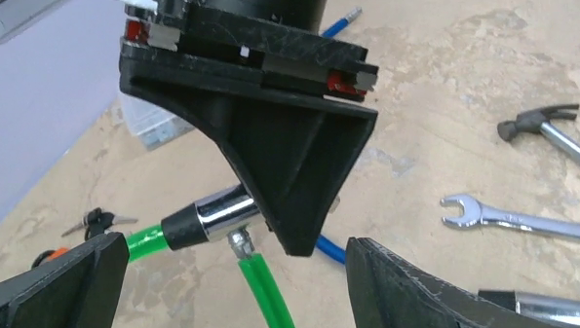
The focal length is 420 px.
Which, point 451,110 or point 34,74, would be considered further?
point 34,74

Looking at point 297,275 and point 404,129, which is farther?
point 404,129

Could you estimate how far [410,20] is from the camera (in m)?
0.586

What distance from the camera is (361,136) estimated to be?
0.578 ft

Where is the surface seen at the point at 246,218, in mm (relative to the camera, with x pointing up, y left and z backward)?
(-26, 21, -196)

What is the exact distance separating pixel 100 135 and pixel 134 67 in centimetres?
49.8

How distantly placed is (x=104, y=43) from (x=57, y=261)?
0.597 m

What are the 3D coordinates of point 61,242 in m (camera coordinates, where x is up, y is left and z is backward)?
(-0.089, 0.258, -0.448)

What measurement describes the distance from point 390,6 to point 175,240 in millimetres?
545

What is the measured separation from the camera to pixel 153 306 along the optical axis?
364mm

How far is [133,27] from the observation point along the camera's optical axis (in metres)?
0.144

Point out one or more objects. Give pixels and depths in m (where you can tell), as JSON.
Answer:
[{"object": "green cable", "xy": [277, 326]}, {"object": "cylinder", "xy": [221, 217], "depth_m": 0.193}]

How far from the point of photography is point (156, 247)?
198 millimetres

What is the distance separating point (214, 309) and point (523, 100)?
0.360 meters

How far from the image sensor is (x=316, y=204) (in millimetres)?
194

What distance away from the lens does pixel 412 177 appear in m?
0.399

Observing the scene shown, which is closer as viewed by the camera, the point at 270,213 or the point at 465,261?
the point at 270,213

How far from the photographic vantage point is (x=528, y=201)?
35.5 centimetres
